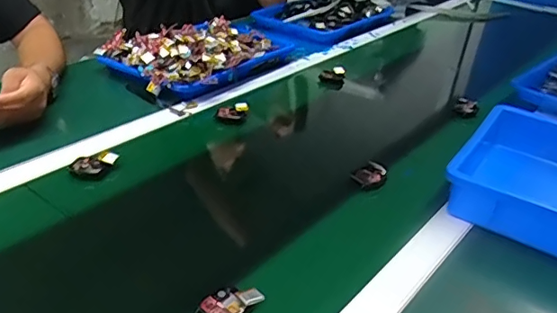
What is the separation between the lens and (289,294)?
2.525 ft

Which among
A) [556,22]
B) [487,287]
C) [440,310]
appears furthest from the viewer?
[556,22]

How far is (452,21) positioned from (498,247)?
1.098 meters

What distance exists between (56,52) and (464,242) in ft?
2.428

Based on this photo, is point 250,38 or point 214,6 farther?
point 214,6

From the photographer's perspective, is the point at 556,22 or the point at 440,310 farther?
the point at 556,22

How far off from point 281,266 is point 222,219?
51.3 cm

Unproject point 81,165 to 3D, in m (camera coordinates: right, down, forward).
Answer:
(-0.252, 0.011, 0.633)

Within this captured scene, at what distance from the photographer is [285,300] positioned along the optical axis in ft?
2.534

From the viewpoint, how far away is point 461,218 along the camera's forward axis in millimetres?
607

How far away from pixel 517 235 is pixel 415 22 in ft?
3.466

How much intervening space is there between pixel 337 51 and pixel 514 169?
48.9cm

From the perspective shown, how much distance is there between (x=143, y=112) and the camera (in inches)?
31.45

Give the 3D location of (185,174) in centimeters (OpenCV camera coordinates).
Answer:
(-23.1, 4.6, 124.6)

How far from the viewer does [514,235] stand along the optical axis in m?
0.565

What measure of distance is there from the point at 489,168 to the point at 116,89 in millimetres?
612

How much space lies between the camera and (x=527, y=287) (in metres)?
0.544

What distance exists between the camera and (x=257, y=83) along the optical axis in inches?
35.16

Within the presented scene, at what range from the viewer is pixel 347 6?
1.279 metres

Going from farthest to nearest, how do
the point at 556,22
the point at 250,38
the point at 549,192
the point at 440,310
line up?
the point at 556,22 → the point at 250,38 → the point at 549,192 → the point at 440,310

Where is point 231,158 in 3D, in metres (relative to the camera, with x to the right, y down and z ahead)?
(-0.152, 0.007, 1.630)

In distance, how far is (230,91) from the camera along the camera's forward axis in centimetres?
86.8

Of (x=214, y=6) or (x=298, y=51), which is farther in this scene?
(x=214, y=6)
